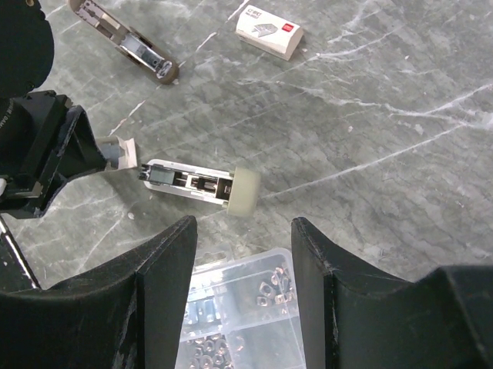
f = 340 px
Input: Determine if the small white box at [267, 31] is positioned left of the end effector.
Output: No
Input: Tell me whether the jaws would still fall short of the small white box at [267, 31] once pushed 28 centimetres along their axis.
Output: No
